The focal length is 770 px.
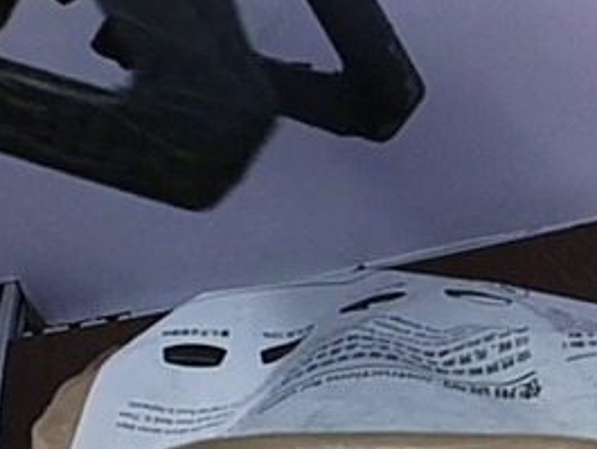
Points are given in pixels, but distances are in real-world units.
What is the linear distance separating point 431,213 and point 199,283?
197 mm

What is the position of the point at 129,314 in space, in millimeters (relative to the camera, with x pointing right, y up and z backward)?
(-138, -73, -611)

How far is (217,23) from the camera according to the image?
0.078 metres

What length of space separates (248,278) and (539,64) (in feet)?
0.943

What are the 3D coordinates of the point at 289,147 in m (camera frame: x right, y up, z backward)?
(-0.007, 0.057, -0.567)

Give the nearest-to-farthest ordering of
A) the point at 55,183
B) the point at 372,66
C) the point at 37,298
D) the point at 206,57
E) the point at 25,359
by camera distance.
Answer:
the point at 206,57
the point at 372,66
the point at 25,359
the point at 55,183
the point at 37,298

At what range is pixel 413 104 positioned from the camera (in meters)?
0.153

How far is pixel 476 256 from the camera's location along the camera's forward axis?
1.836 ft

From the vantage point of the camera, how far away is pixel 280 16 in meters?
0.509

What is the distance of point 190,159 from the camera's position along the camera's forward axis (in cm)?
8.3

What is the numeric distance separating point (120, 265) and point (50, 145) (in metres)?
0.517

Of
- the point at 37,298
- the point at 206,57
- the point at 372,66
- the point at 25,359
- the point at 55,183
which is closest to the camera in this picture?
the point at 206,57

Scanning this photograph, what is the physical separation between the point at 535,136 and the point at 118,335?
14.22 inches

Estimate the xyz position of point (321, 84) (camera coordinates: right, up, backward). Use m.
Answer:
(0.004, 0.029, -0.157)

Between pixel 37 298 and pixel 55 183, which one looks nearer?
pixel 55 183

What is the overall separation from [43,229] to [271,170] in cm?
18.0

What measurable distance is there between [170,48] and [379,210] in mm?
537

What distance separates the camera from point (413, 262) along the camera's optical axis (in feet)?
1.866

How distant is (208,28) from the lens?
0.077m

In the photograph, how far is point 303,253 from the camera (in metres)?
0.616

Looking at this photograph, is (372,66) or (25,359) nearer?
(372,66)

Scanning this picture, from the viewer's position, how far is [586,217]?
2.157 ft

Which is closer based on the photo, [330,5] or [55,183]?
[330,5]
